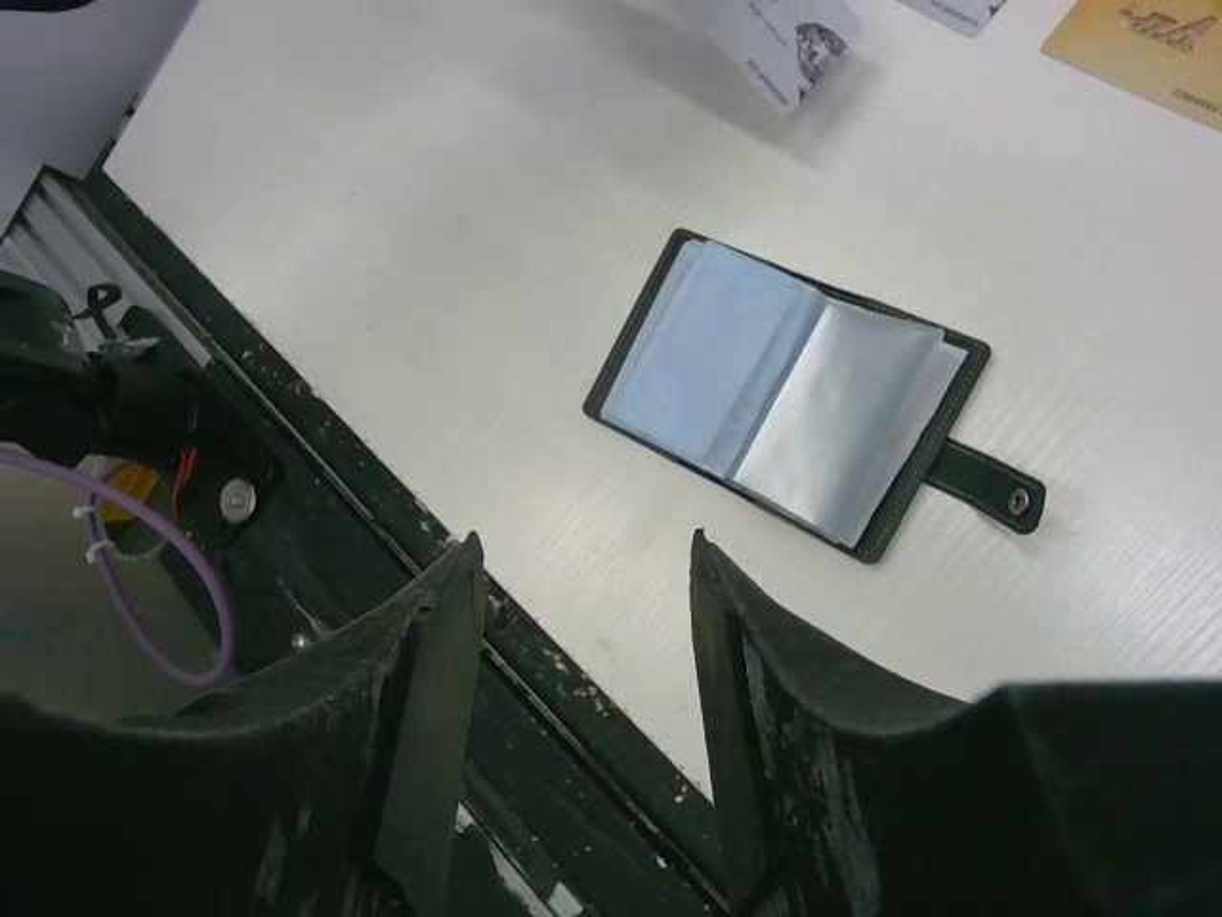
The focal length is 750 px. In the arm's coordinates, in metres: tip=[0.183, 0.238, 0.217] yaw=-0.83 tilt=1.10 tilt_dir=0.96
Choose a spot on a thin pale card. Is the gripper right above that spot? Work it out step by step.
Thin pale card: at (1156, 48)
Going straight down, the gripper lands at: (784, 581)
Error right in the picture ≈ 0.163 m
Error up in the picture ≈ 0.210 m
Picture right, in the arm's axes = (cos(yaw), sin(yaw)) = (cos(-0.83), sin(-0.83)) = (0.675, -0.738)
Picture up, in the arm's axes = (-sin(yaw), cos(yaw)) = (0.738, 0.675)
Move = error right × picture right + error up × picture up = 0.163 × (0.675, -0.738) + 0.210 × (0.738, 0.675) = (0.265, 0.021) m
Goal = tip + move = (0.183, 0.238) + (0.265, 0.021) = (0.448, 0.259) m
Length of the move = √(0.265² + 0.021²) = 0.266 m
Lined up (within 0.02 m)? 0.266 ≥ 0.02, so no
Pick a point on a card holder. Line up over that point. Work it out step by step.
Card holder: at (770, 381)
Going straight down, the gripper lands at: (784, 581)
Error right in the picture ≈ 0.001 m
Error up in the picture ≈ 0.089 m
Picture right, in the arm's axes = (cos(yaw), sin(yaw)) = (cos(-0.83), sin(-0.83)) = (0.675, -0.738)
Picture up, in the arm's axes = (-sin(yaw), cos(yaw)) = (0.738, 0.675)
Move = error right × picture right + error up × picture up = 0.001 × (0.675, -0.738) + 0.089 × (0.738, 0.675) = (0.066, 0.059) m
Goal = tip + move = (0.183, 0.238) + (0.066, 0.059) = (0.249, 0.297) m
Length of the move = √(0.066² + 0.059²) = 0.089 m
Lined up already (within 0.02 m)? 0.089 ≥ 0.02, so no
